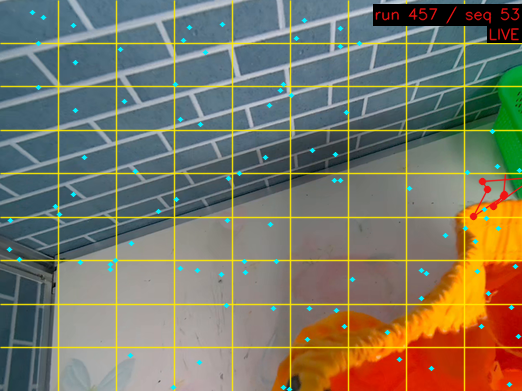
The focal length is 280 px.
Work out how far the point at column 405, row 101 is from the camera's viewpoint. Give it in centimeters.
47.2 cm

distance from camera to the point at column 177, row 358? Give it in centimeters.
43.5 cm

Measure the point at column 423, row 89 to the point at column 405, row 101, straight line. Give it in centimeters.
3.2 cm

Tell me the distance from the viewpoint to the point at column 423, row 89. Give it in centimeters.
45.8 cm

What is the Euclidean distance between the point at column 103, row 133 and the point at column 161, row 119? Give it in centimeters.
7.3 cm

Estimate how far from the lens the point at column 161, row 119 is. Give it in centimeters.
40.4 cm

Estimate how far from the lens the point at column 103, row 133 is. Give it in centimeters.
40.6 cm

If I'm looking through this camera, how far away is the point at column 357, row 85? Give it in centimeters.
42.1 cm

